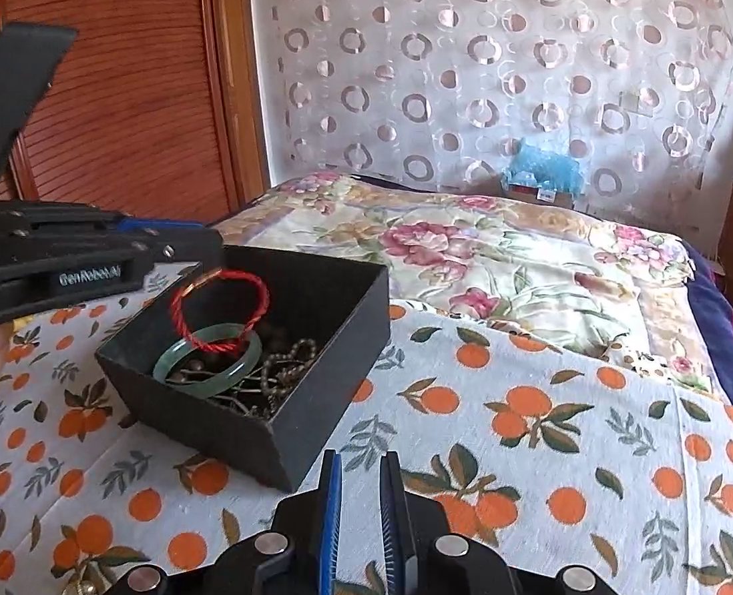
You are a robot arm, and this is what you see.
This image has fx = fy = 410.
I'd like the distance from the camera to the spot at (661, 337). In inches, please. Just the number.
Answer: 27.7
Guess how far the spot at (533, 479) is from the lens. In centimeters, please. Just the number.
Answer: 17.6
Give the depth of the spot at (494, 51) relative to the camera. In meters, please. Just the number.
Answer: 1.594
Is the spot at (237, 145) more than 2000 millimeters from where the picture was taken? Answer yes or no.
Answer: No.
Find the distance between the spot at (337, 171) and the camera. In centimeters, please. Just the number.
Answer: 222.4
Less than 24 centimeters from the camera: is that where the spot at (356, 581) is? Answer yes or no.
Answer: Yes.
